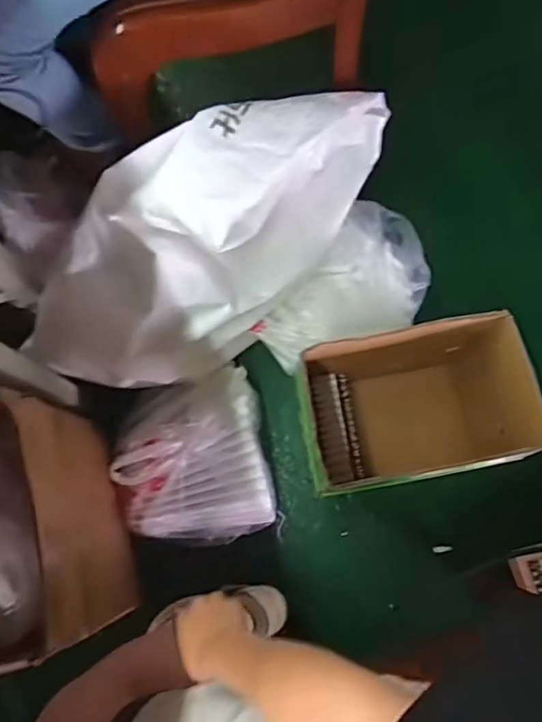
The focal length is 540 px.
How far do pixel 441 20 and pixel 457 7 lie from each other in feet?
0.123

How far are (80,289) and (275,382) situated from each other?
39.1 centimetres

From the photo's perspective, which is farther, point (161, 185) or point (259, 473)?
point (259, 473)

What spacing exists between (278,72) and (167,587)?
1232 millimetres

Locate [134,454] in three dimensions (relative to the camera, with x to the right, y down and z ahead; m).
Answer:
(-0.233, 0.160, 0.925)

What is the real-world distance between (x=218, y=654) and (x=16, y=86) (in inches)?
31.78

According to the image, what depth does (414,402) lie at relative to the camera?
1053 millimetres

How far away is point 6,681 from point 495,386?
0.979m

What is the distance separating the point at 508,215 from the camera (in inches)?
40.34

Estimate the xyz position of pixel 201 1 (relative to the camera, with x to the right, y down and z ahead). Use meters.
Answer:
(-0.106, -0.545, 0.817)

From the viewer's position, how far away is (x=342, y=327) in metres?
1.017

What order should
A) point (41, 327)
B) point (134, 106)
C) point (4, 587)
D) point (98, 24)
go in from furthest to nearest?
point (41, 327)
point (134, 106)
point (98, 24)
point (4, 587)

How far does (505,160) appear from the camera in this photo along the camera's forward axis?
1002 mm

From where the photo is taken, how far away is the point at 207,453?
94.4 cm

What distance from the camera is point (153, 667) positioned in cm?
58.5

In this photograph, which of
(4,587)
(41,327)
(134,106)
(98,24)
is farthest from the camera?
(41,327)

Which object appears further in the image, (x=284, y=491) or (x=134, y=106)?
(x=284, y=491)

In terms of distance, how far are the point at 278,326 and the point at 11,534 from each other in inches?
22.22

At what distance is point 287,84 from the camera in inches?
54.94

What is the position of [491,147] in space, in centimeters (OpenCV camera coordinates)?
(41.9, -40.6, 102.6)

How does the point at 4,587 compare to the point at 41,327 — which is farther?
the point at 41,327

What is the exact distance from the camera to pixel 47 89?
825 mm

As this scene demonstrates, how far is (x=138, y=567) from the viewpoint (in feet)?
3.332
